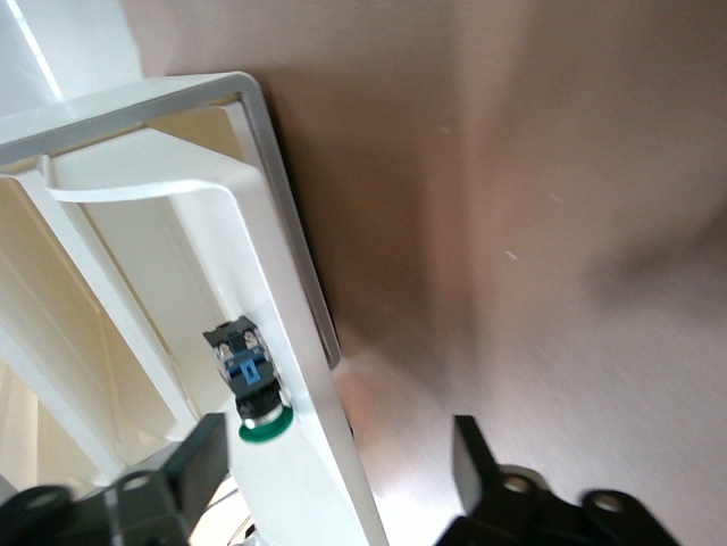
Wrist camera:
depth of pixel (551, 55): 0.133 m
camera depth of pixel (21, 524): 0.095 m
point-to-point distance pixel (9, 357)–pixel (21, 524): 0.257 m
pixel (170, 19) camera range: 0.442 m
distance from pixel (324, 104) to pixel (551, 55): 0.156 m
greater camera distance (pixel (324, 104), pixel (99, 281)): pixel (99, 281)
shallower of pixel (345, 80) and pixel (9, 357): pixel (345, 80)
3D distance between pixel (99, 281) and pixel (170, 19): 0.298 m
